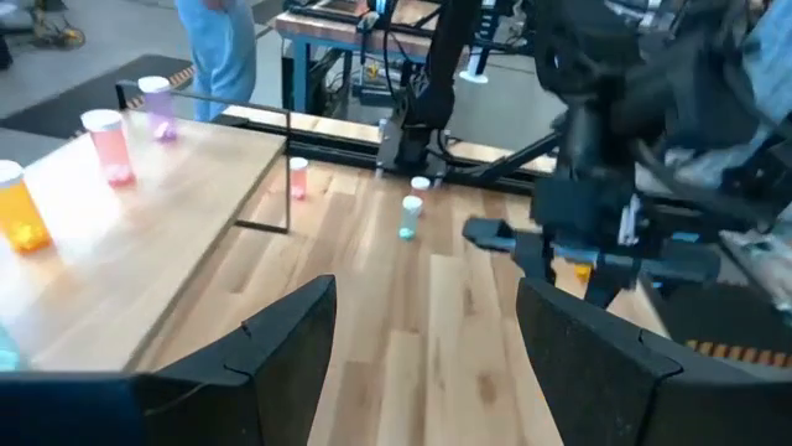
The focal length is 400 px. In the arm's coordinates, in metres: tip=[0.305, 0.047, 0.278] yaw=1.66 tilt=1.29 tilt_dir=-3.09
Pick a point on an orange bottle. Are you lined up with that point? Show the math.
Orange bottle: pixel (22, 228)
Going straight down, the gripper lands: below the picture
Error right in the picture ≈ -0.263 m
Error up in the picture ≈ 0.150 m
Picture right, in the arm's axes = (cos(yaw), sin(yaw)) = (cos(1.66), sin(1.66)) = (-0.089, 0.996)
Picture up, in the arm's axes = (-sin(yaw), cos(yaw)) = (-0.996, -0.089)
Move = error right · picture right + error up · picture up = -0.263 · (-0.089, 0.996) + 0.150 · (-0.996, -0.089) = (-0.126, -0.275) m
Target = tip + move = (0.305, 0.047) + (-0.126, -0.275) = (0.179, -0.228) m
Length of the move = √((-0.126)² + (-0.275)²) = 0.302 m
Lined up (within 0.02 m)? 0.302 ≥ 0.02, so no
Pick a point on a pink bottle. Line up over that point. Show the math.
Pink bottle: pixel (103, 122)
Going straight down, the gripper lands: below the picture
Error right in the picture ≈ -0.252 m
Error up in the picture ≈ 0.248 m
Picture right, in the arm's axes = (cos(yaw), sin(yaw)) = (cos(1.66), sin(1.66)) = (-0.089, 0.996)
Picture up, in the arm's axes = (-sin(yaw), cos(yaw)) = (-0.996, -0.089)
Move = error right · picture right + error up · picture up = -0.252 · (-0.089, 0.996) + 0.248 · (-0.996, -0.089) = (-0.225, -0.273) m
Target = tip + move = (0.305, 0.047) + (-0.225, -0.273) = (0.080, -0.226) m
Length of the move = √((-0.225)² + (-0.273)²) = 0.354 m
Lined up to begin with (within 0.02 m)? 0.354 ≥ 0.02, so no
